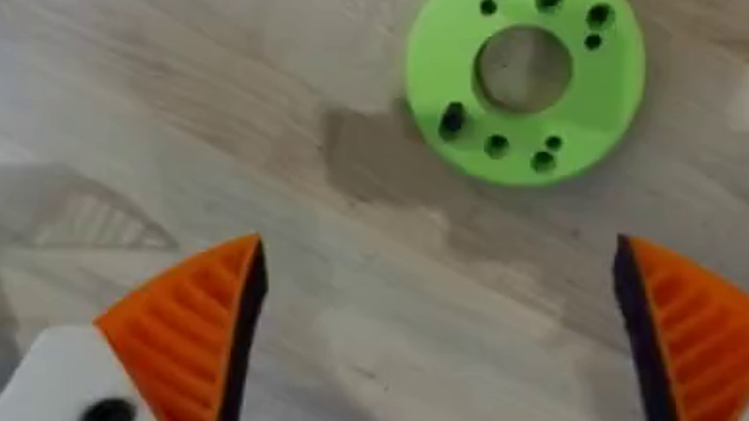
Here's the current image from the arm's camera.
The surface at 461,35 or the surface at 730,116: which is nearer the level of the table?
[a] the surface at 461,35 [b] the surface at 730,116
b

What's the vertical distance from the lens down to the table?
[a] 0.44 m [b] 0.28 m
b

